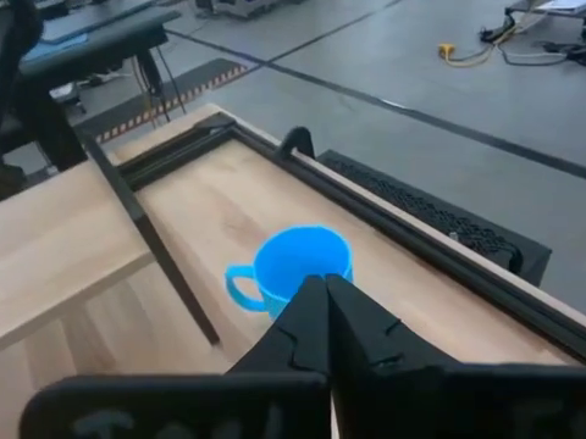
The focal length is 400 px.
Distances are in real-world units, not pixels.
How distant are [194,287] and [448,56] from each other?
2768 mm

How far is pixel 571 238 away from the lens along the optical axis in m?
1.449

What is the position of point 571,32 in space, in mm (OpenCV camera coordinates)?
(1779, -1197, 2569)

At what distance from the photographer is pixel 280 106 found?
8.654ft

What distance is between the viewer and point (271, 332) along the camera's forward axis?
0.234 feet

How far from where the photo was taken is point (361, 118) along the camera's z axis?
2.327 meters

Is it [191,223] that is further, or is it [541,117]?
[541,117]

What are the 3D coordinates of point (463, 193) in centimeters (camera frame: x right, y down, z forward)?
(73.0, -11.3, 172.4)

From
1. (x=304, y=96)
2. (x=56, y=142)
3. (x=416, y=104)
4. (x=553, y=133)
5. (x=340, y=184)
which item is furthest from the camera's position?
(x=304, y=96)

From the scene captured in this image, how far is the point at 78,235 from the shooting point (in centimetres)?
33.1

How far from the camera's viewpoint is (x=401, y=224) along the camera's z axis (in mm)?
460

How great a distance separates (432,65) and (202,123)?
238.0 cm

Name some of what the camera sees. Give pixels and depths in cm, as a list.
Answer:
- blue mug [293, 268]: 38.2 cm

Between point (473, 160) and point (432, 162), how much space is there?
0.178 m

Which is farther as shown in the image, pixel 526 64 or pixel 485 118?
pixel 526 64

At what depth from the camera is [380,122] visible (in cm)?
225.7

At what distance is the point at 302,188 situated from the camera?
0.562 m

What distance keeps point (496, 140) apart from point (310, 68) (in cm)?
153.4
